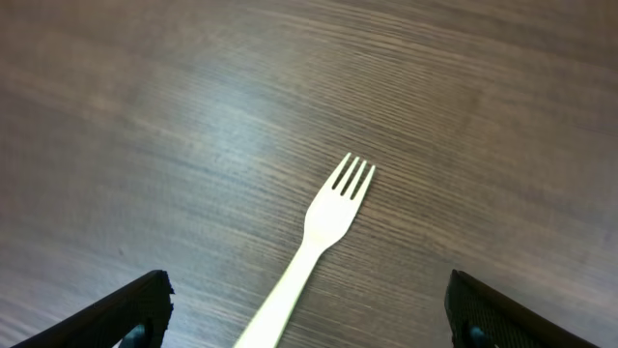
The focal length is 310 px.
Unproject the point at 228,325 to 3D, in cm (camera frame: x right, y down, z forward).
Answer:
(-4.9, 9.1, 18.9)

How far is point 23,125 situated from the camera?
20.6cm

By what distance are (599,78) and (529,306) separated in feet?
0.47

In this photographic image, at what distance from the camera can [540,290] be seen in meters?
0.18

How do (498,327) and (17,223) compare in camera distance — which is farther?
(17,223)

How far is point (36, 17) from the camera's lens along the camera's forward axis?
0.694ft

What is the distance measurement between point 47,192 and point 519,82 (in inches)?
12.05

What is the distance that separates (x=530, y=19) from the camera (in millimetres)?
192

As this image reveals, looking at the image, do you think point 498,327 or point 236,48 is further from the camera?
point 236,48

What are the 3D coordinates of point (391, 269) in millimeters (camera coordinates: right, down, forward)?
(49, 56, 186)

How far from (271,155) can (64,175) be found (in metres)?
0.14

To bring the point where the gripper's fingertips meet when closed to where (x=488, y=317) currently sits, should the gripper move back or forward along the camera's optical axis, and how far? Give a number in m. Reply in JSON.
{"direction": "back", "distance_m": 0.022}

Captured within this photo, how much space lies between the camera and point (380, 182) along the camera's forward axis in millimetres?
190

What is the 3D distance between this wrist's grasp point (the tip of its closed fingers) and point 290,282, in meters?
0.10

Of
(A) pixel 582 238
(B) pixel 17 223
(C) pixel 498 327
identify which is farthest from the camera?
(B) pixel 17 223

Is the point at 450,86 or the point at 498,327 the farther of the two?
the point at 450,86

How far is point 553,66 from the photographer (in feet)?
0.62

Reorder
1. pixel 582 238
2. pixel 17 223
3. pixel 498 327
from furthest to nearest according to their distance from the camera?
pixel 17 223 → pixel 582 238 → pixel 498 327

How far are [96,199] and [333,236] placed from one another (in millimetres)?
153

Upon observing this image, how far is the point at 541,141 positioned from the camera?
18.6 centimetres

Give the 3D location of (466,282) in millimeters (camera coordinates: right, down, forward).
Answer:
(42, 29, 84)

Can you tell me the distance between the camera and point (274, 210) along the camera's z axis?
0.19 m

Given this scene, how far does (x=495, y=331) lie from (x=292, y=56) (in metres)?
0.18

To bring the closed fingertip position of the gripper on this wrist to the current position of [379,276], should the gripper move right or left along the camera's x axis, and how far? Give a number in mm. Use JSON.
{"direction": "right", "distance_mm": 43}

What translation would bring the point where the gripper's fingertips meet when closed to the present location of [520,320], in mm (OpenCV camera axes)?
(44, -4, -32)

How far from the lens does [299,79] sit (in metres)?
0.20

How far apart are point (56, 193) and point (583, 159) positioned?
0.33 metres
